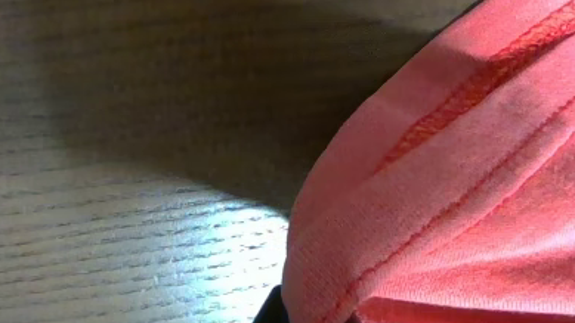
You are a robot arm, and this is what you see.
Find out if the table located at (207, 220) is farther than 20 cm from the camera
Yes or no?
Answer: no
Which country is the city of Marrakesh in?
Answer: Marrakesh is in Morocco.
Next: depth of the surface at (228, 286) minus depth of the surface at (164, 24). In cm, please.
Answer: The depth of the surface at (228, 286) exceeds that of the surface at (164, 24) by 2.6 cm.
From this vantage point, how far off is the slightly soft T-shirt located at (569, 170)? In cm, please.
Answer: The slightly soft T-shirt located at (569, 170) has a depth from the camera of 10.2 cm.
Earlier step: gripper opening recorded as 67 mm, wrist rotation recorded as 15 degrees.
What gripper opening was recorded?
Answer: 67 mm
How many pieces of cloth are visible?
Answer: One
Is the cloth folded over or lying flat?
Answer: Folded over
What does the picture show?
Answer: A close-up of a folded reddish-pink cloth on a wood-grain surface, with a shadow beside it and dark tips at the bottom edge.
